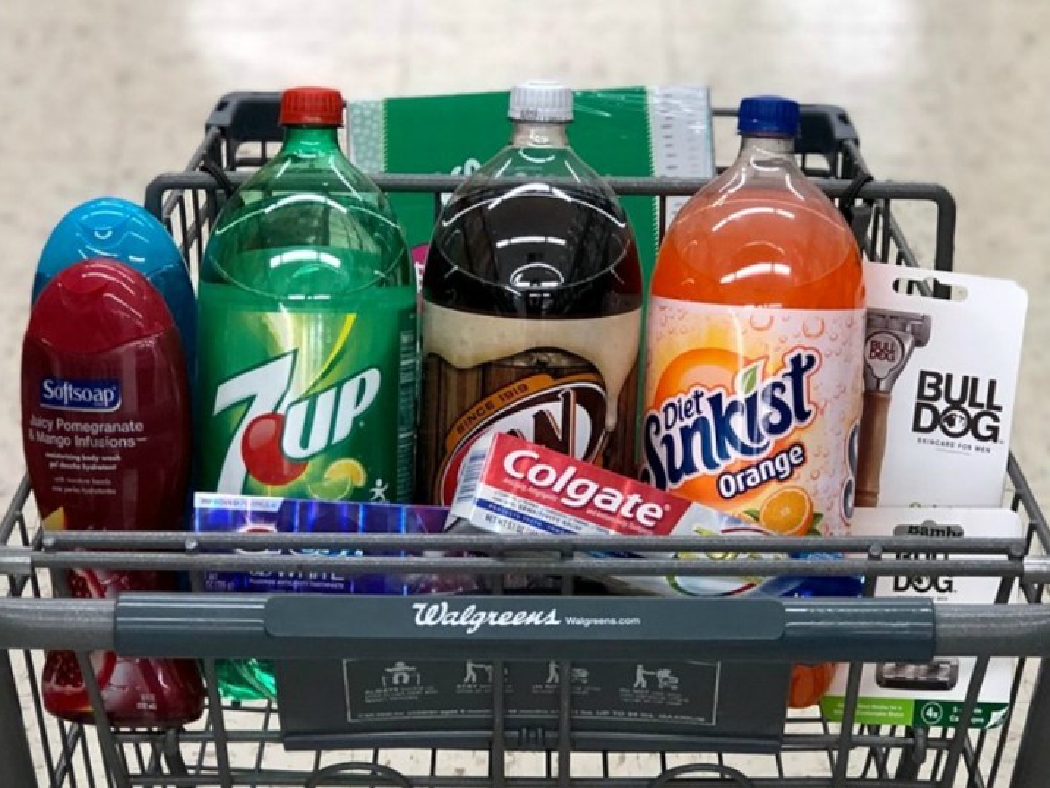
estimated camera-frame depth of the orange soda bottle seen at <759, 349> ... 1.148 meters.
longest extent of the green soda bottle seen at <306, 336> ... 0.299 meters.
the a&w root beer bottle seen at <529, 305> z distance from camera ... 1.172 meters.
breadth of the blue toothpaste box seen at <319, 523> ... 0.043 meters.
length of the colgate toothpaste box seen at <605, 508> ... 0.195 meters.
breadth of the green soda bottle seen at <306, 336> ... 0.107 meters.
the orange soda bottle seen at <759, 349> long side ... 0.299 meters.
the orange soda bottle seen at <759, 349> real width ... 0.104 meters.
